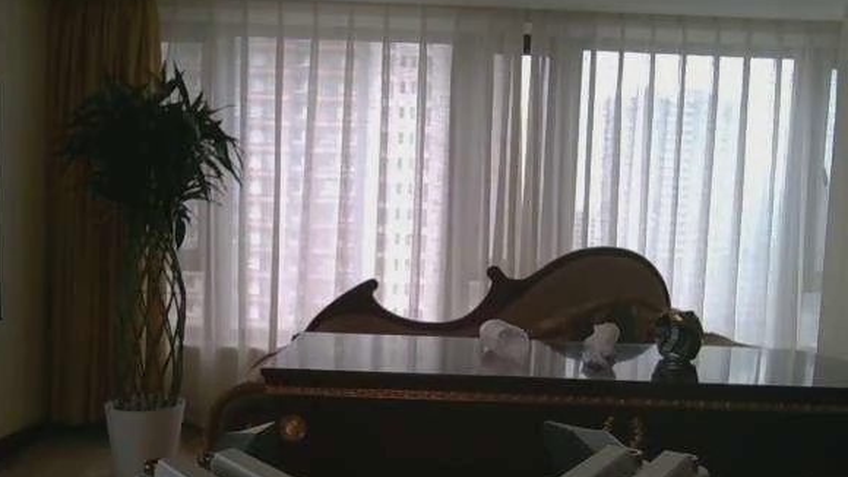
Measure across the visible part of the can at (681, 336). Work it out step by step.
Physical span ≈ 8.4 cm
Opposite edges: (657, 336), (702, 336)
Span in pixels = 702 − 657 = 45 px
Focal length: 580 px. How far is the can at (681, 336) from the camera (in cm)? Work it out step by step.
Distance from the camera = focal length × physical span / span in pixels = 580 × 8.4 / 45 = 108.3 cm
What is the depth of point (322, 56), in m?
3.078
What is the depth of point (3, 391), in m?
2.721
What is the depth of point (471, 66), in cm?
309.8
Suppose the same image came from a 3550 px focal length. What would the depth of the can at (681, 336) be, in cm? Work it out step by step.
Distance from the camera = focal length × physical span / span in pixels = 3550 × 8.4 / 45 = 662.7 cm
